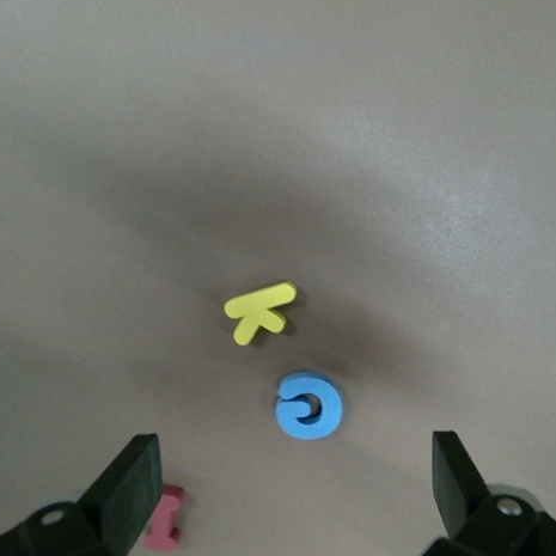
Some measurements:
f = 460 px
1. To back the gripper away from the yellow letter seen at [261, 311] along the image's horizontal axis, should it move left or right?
right
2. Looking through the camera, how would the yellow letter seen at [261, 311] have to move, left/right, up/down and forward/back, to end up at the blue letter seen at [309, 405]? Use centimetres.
2.1 centimeters right; 4.5 centimeters down; 0.7 centimeters forward
